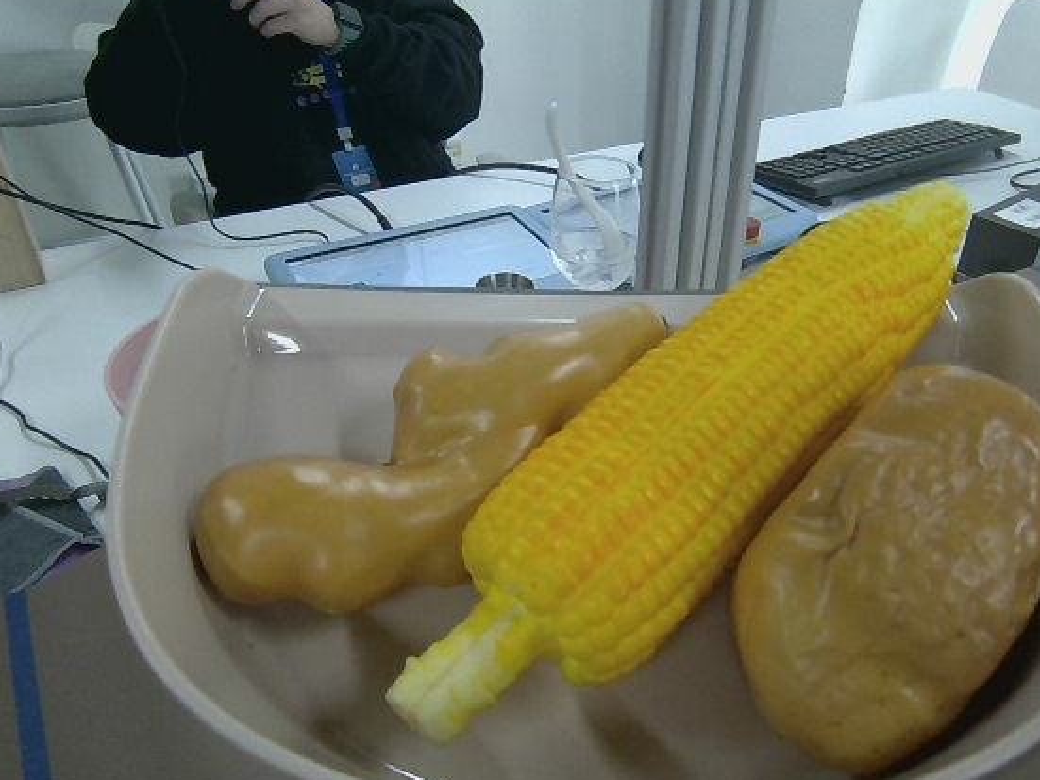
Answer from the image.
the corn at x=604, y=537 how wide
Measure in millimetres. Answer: 46 millimetres
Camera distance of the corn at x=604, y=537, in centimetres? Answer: 18.1 centimetres
